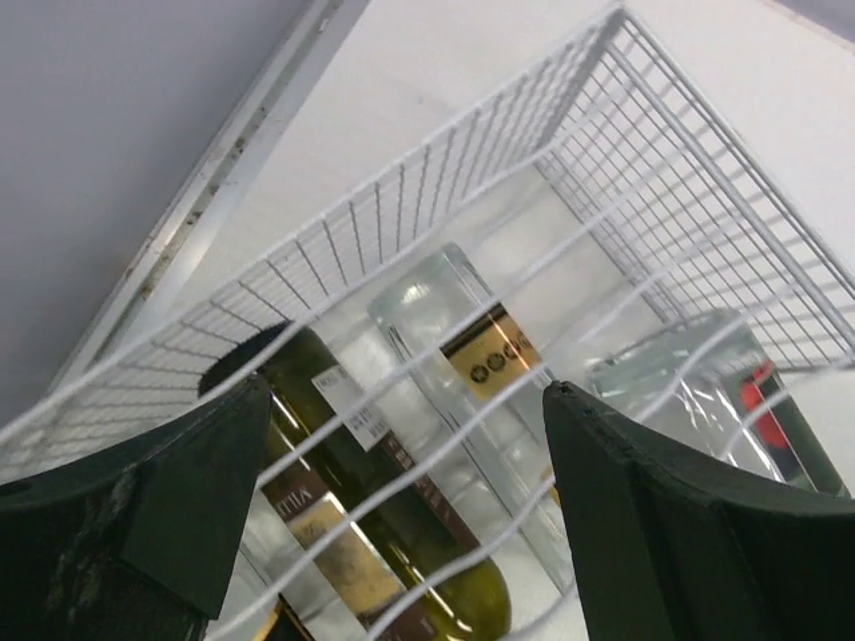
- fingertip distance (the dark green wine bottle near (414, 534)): 6 in.
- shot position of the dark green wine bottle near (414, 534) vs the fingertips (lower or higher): Lower.
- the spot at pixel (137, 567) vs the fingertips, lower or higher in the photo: Lower.
